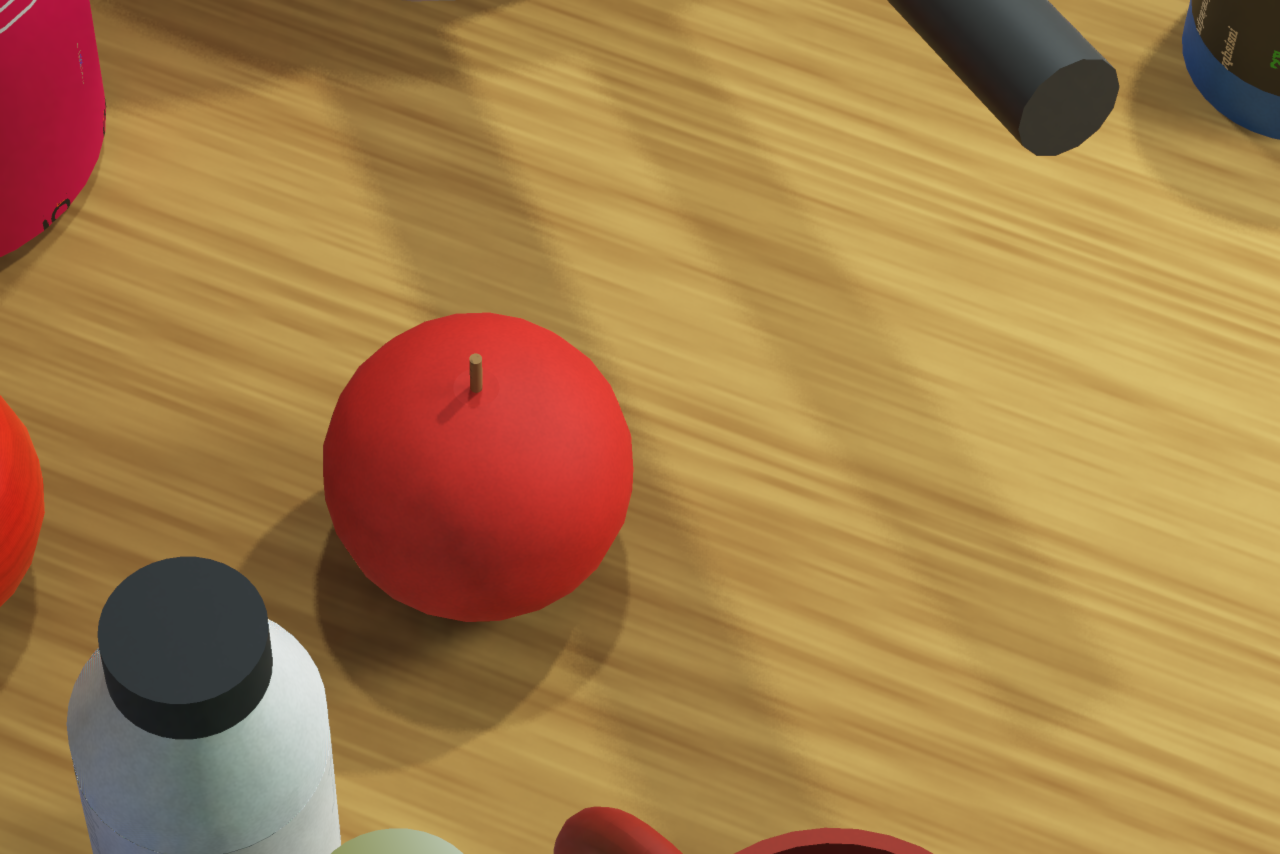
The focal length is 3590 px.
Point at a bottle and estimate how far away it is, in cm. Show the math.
Pixel: (200, 722)
Opposite edges: (68, 705), (326, 705)
Span in pixels = 326 - 68 = 258 px
True span ~ 4.7 cm
Depth = focal length * true span / span in pixels = 3590 * 4.7 / 258 = 65.4 cm
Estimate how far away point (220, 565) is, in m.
0.639
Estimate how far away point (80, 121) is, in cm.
79.0
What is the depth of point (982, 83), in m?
0.663
